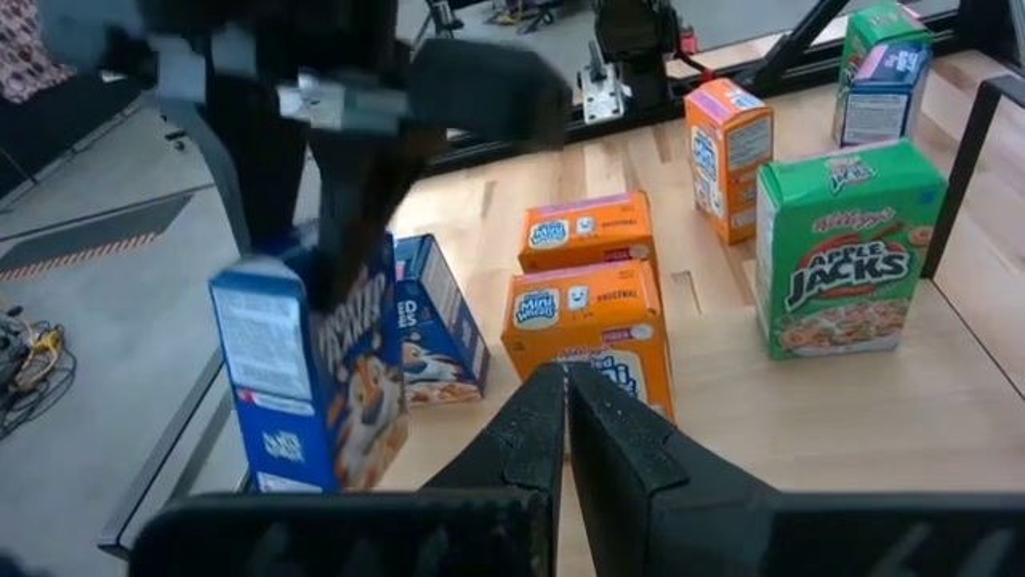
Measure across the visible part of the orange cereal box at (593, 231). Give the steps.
Real size ≈ 7.1 cm
Edge pixels: (524, 228), (652, 235)
Size in pixels = √((652 - 524)² + (235 - 228)²) = 128 px
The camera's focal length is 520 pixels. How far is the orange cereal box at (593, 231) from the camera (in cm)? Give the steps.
Depth = focal length · real size / size in pixels = 520 · 7.1 / 128 = 28.8 cm
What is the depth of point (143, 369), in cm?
209.7
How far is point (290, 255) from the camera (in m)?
0.19
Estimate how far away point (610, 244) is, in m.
0.27
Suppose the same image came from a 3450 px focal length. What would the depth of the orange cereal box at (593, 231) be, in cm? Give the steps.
Depth = focal length · real size / size in pixels = 3450 · 7.1 / 128 = 191.4 cm
